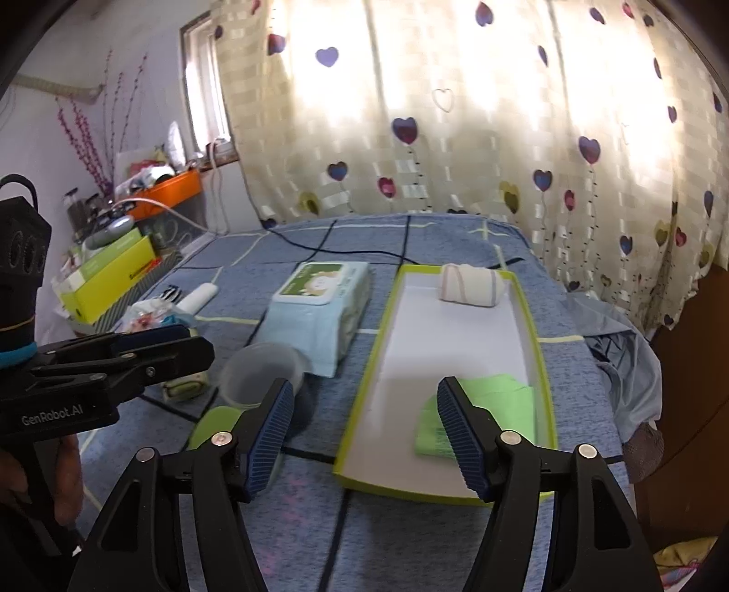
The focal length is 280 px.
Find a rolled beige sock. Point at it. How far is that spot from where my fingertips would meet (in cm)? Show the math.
Where the fingertips would meet: pixel (366, 386), depth: about 12.9 cm
Rolled beige sock: pixel (471, 284), depth: about 30.6 cm
Ahead = object depth - fingertip depth = 30.6 - 12.9 = 17.7 cm
Right of the fingertips: about 12.3 cm
Down from the fingertips: about -6.6 cm
Straight-line distance = sqrt(ahead^2 + right^2 + down^2) = sqrt(17.7^2 + 12.3^2 + (-6.6)^2) = 22.5 cm
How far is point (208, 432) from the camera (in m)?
0.162
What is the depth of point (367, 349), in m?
0.298
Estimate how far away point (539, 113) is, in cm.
36.0
